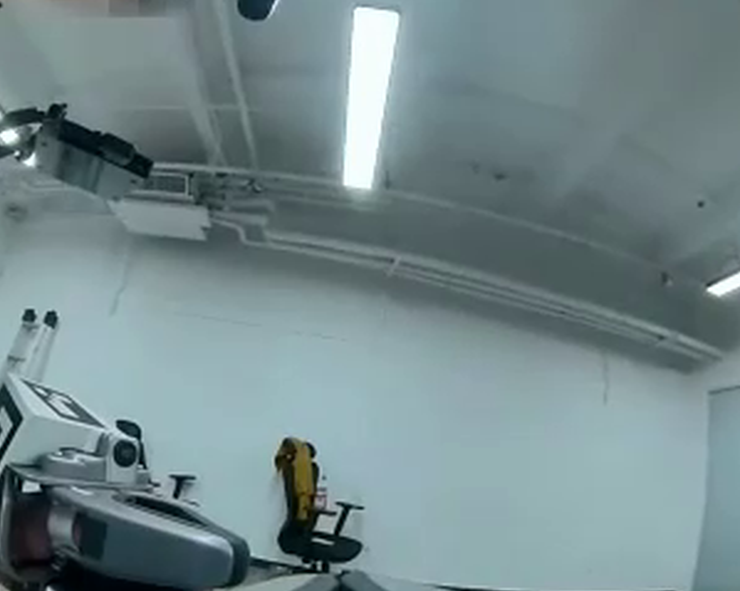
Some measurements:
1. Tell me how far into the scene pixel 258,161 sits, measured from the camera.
141 inches.
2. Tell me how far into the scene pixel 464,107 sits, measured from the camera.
119 inches.
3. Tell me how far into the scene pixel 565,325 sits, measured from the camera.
154 inches.
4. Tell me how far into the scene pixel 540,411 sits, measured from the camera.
137 inches.
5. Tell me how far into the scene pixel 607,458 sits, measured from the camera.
132 inches.
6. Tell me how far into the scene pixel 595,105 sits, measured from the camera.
108 inches.
